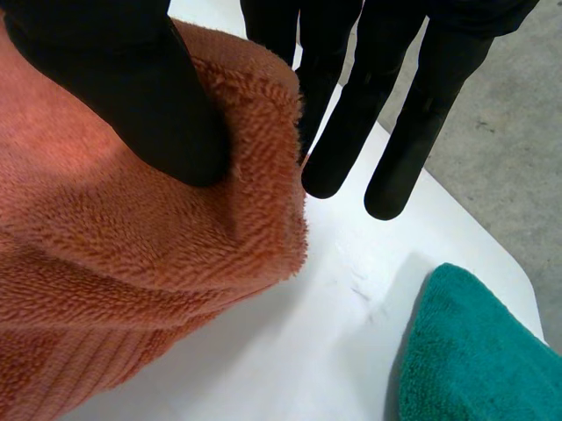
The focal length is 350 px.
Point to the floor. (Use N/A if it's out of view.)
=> x=517, y=132
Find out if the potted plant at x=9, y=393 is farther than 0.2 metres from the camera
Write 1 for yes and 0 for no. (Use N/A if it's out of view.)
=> N/A
